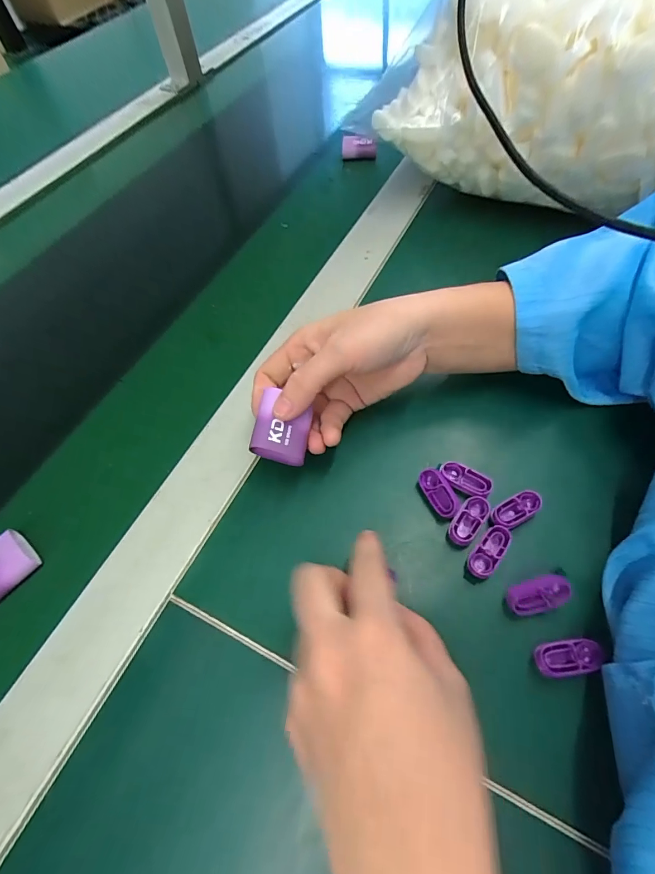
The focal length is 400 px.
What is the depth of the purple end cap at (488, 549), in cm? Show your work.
Opposite edges: (505, 528), (471, 577)
Real size ≈ 3.7 cm
Size in the image = √((505 - 471)² + (577 - 528)²) = 60 px
Depth = focal length · real size / size in the image = 400 · 3.7 / 60 = 24.7 cm
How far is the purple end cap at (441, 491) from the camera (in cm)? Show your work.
Opposite edges: (422, 470), (453, 517)
Real size ≈ 3.6 cm
Size in the image = √((453 - 422)² + (517 - 470)²) = 56 px
Depth = focal length · real size / size in the image = 400 · 3.6 / 56 = 25.7 cm
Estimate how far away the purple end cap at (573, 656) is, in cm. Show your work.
Opposite edges: (534, 662), (605, 654)
Real size ≈ 3.8 cm
Size in the image = √((605 - 534)² + (662 - 654)²) = 71 px
Depth = focal length · real size / size in the image = 400 · 3.8 / 71 = 21.4 cm
